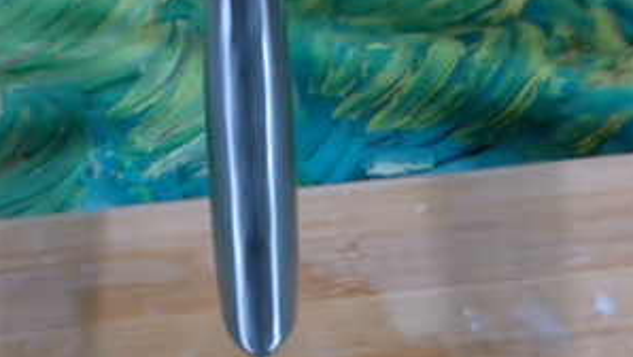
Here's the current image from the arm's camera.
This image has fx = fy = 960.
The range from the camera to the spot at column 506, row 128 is 341 mm.
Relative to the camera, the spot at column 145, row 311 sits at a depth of 314 mm.
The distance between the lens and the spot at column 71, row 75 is 351 mm.
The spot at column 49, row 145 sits 345 mm from the camera.
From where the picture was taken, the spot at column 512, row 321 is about 312 mm away.
